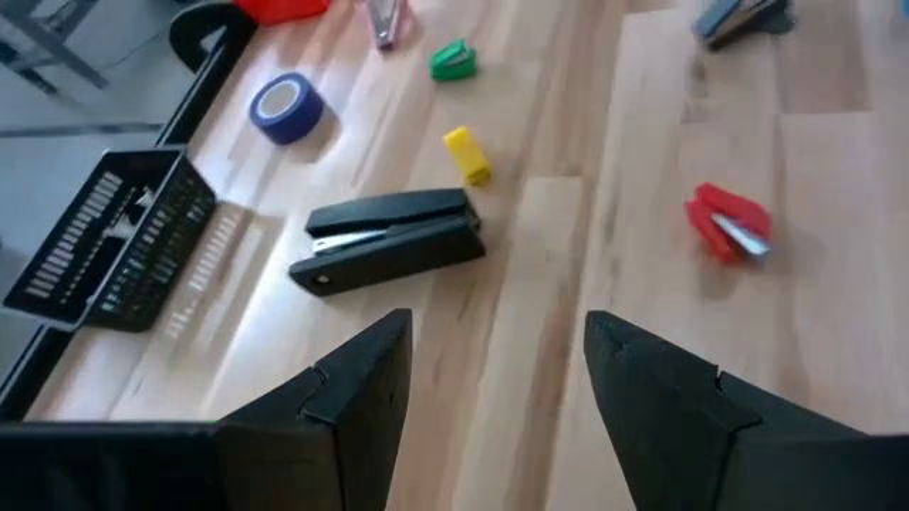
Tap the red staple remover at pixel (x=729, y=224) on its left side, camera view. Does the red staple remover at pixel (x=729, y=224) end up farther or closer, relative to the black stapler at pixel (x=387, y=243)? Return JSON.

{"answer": "farther"}

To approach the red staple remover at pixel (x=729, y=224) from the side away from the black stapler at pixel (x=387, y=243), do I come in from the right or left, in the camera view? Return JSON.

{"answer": "right"}

